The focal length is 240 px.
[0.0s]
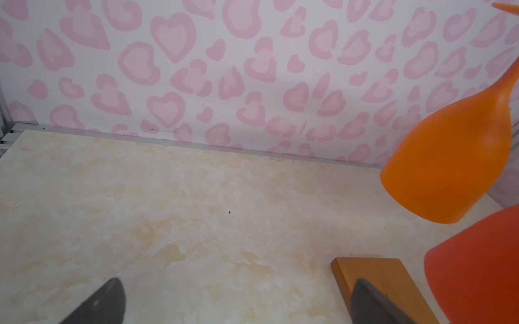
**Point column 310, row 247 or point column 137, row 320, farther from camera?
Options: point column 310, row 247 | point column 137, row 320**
point column 310, row 247

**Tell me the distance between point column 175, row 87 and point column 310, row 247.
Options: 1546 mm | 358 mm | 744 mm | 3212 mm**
358 mm

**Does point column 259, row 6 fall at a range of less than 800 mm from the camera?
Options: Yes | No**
Yes

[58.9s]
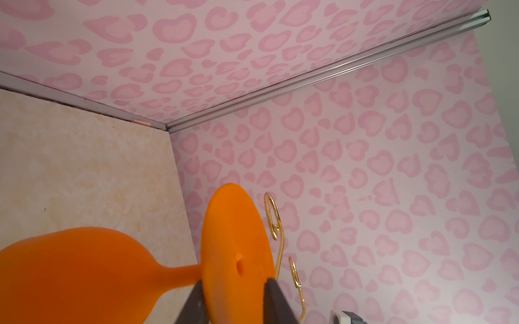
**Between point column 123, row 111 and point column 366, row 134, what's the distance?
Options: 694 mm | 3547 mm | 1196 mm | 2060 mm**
694 mm

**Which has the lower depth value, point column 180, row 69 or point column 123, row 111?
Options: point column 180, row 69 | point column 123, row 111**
point column 180, row 69

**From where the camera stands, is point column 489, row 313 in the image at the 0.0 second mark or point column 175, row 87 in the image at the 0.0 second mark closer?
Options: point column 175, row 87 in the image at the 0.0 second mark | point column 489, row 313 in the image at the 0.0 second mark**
point column 489, row 313 in the image at the 0.0 second mark

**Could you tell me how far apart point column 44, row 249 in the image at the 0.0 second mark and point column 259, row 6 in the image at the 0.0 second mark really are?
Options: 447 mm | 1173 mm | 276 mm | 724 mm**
447 mm

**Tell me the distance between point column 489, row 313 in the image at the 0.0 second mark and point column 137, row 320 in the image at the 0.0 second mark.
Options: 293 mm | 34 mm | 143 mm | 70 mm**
293 mm

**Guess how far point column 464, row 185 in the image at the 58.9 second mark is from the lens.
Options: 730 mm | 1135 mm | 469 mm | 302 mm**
730 mm

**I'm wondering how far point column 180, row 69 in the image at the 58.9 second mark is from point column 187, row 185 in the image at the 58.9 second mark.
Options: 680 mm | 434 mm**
434 mm

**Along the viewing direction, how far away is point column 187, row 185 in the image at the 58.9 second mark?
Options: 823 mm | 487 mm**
823 mm

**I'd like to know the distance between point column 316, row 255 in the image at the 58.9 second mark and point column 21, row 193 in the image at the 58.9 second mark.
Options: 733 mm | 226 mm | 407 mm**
733 mm

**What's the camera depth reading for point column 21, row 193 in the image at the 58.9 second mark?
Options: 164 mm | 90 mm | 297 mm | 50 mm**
297 mm

